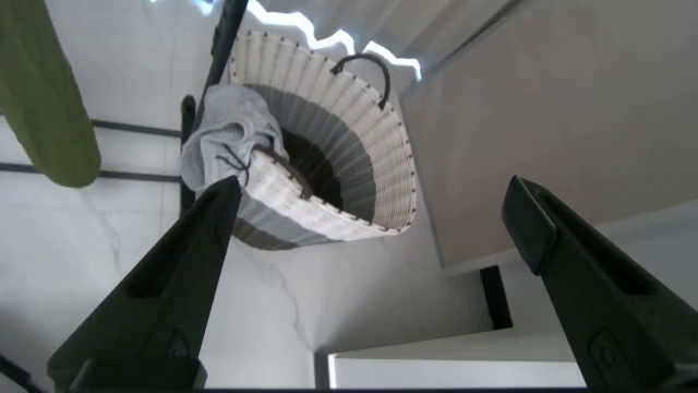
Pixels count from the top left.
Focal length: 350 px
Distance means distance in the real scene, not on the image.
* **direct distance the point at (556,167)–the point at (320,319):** 84.3 cm.
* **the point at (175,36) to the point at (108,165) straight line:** 49.1 cm.
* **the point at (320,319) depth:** 105.5 cm.
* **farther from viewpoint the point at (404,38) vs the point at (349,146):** The point at (404,38).
